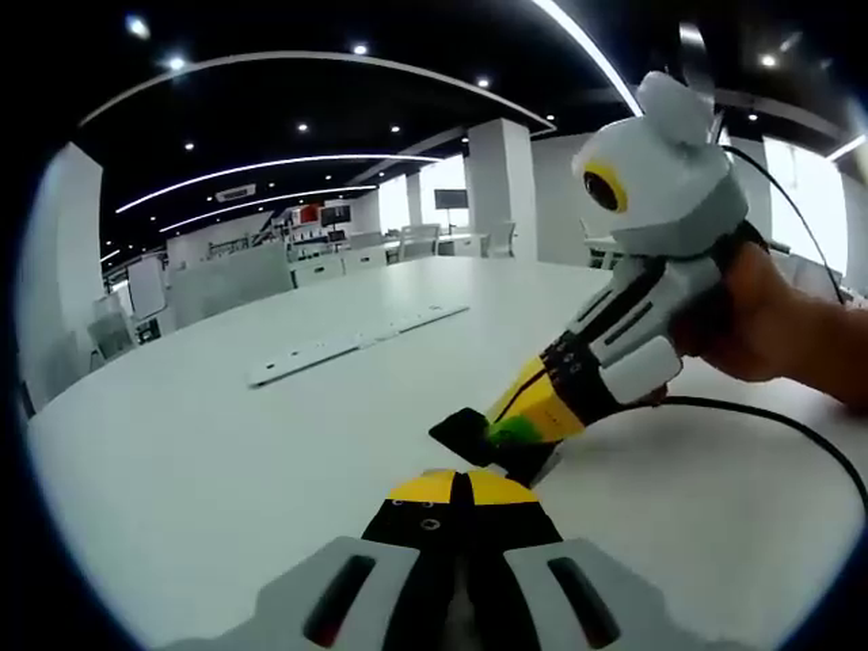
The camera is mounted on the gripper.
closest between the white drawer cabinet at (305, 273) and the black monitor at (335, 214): white drawer cabinet
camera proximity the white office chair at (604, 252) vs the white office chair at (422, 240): white office chair at (604, 252)
